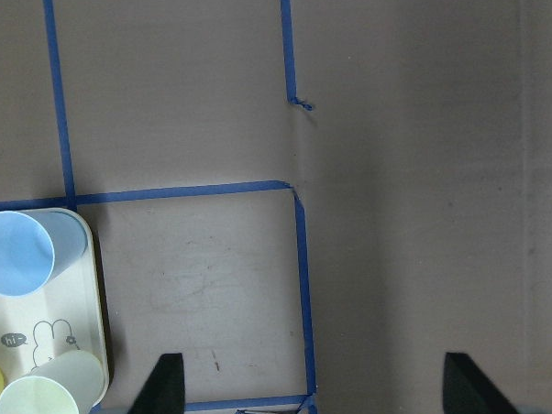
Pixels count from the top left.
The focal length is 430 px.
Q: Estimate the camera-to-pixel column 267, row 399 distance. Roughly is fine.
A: 47 centimeters.
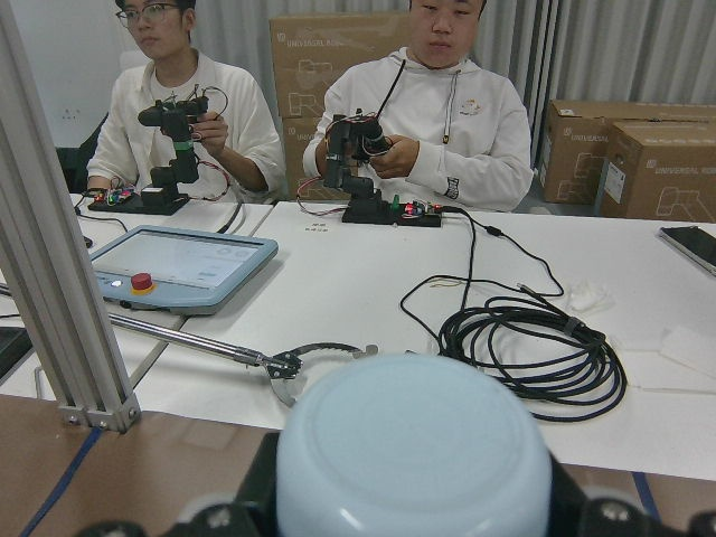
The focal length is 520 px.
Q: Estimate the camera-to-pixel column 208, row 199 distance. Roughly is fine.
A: 118 centimeters.
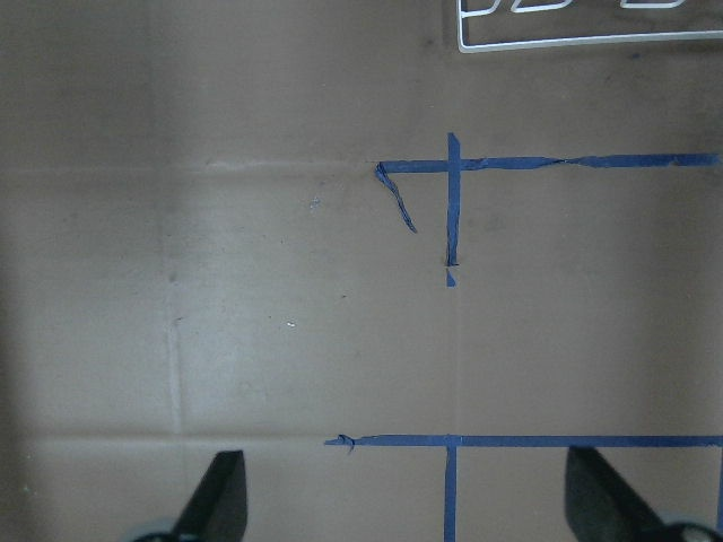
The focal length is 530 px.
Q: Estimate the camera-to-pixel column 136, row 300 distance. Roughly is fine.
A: 47 centimeters.
